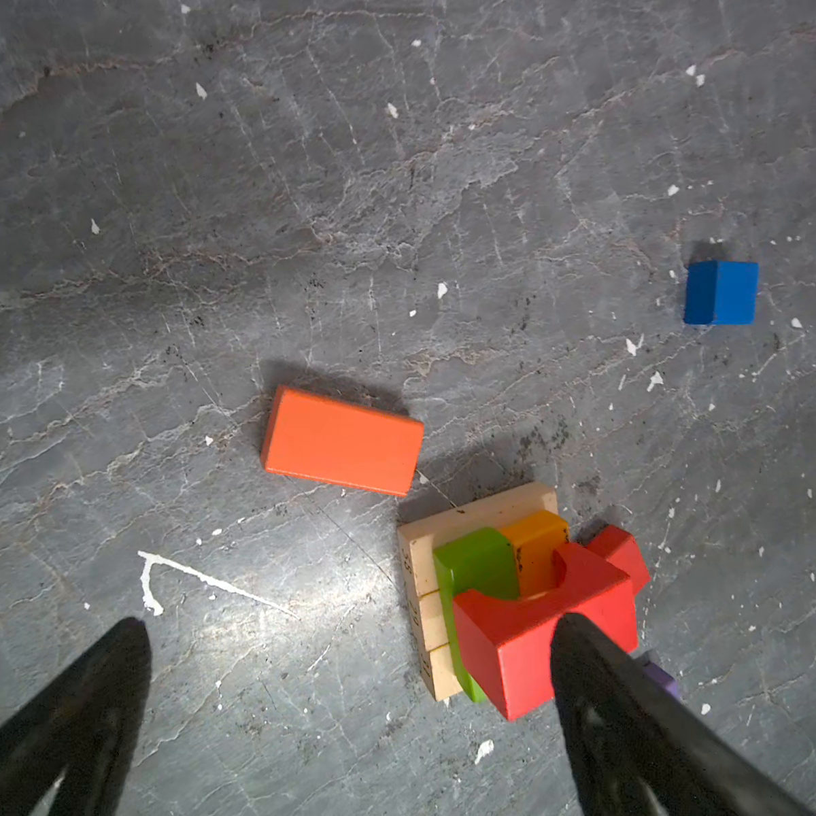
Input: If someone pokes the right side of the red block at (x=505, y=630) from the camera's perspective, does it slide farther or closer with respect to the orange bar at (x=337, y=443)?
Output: closer
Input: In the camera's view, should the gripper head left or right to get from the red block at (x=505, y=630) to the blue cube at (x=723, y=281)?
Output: right
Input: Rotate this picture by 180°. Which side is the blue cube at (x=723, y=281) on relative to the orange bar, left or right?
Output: left
